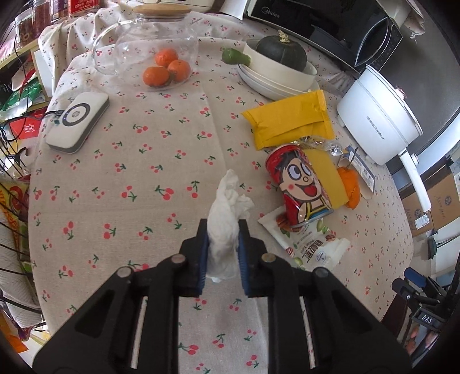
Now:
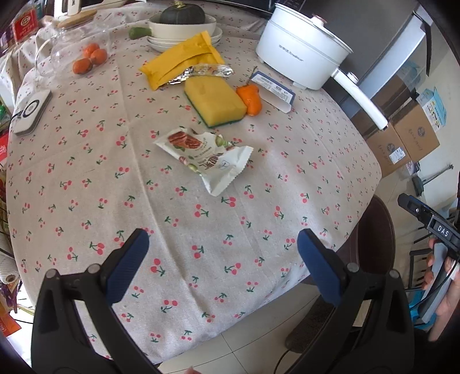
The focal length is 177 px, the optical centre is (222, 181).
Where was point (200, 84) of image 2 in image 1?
[312, 161]
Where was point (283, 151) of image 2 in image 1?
[363, 246]
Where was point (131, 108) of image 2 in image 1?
[235, 172]
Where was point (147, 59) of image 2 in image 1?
[241, 95]
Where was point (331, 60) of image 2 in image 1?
[404, 141]
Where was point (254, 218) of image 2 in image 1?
hidden
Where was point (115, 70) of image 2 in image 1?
[203, 98]
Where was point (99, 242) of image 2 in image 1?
[191, 344]
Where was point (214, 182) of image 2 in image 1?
hidden
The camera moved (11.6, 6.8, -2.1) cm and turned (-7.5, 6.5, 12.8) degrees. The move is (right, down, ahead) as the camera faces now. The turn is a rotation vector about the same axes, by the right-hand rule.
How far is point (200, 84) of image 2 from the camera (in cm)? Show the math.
Same point in image 1: (312, 161)
Lens distortion: too large to triangulate
Depth by eye ≈ 23.2 cm
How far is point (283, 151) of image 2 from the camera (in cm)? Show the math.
Same point in image 1: (363, 246)
Lens distortion: too large to triangulate
Depth by eye ≈ 24.4 cm
